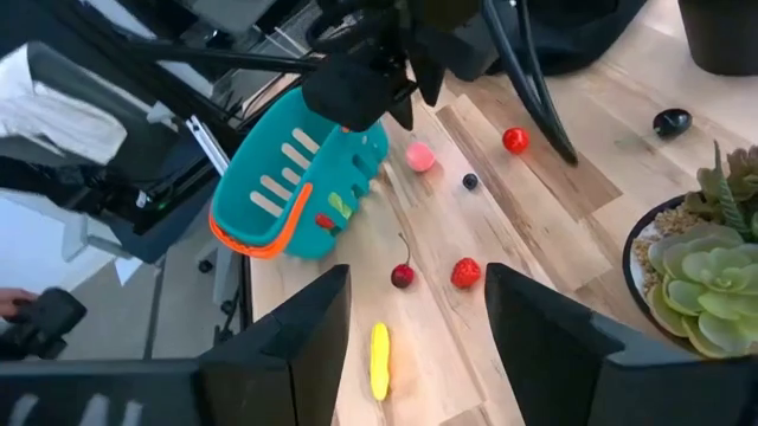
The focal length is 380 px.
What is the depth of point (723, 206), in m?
0.197
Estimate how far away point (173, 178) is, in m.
0.786
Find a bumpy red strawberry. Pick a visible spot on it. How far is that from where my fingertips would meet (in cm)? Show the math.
Where the fingertips would meet: pixel (423, 279), depth: about 10.9 cm
Bumpy red strawberry: pixel (467, 271), depth: about 33.3 cm
Ahead = object depth - fingertip depth = 33.3 - 10.9 = 22.4 cm
Right of the fingertips: about 5.9 cm
Down from the fingertips: about 3.2 cm
Total distance = sqrt(ahead^2 + right^2 + down^2) = sqrt(22.4^2 + 5.9^2 + 3.2^2) = 23.4 cm
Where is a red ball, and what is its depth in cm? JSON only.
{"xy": [514, 136], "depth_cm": 37.8}
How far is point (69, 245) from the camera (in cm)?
138.8
